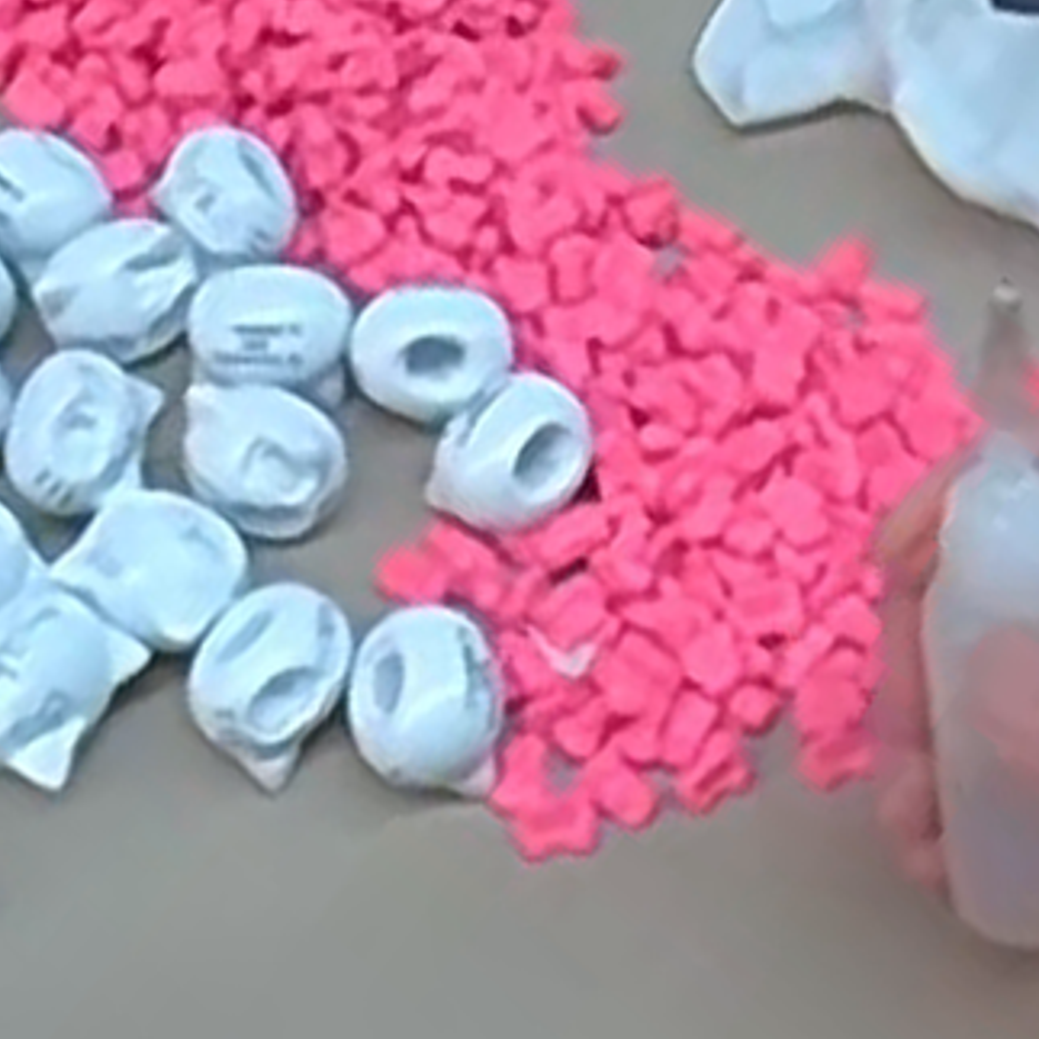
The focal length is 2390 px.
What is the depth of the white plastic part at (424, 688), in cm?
34.7
